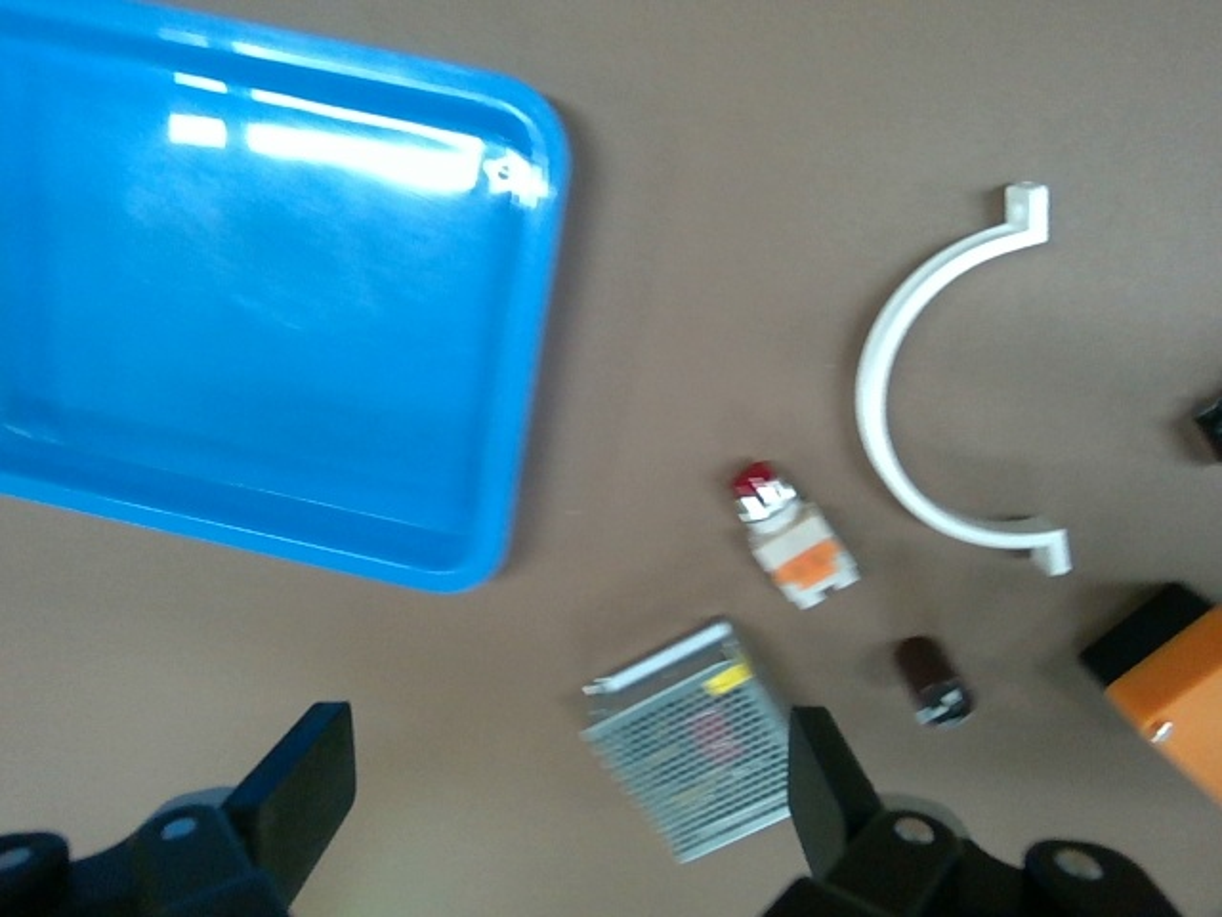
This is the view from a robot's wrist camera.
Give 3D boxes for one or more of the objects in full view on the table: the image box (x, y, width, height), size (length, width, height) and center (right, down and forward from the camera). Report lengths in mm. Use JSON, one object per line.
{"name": "white curved plastic part", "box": [855, 183, 216, 392], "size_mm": [193, 96, 26], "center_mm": [173, -30, 373]}
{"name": "small glue bottle", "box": [731, 462, 128, 147], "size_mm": [82, 40, 30], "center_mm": [95, 38, 399]}
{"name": "small black object", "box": [894, 636, 80, 92], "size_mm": [29, 27, 50], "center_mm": [176, 121, 406]}

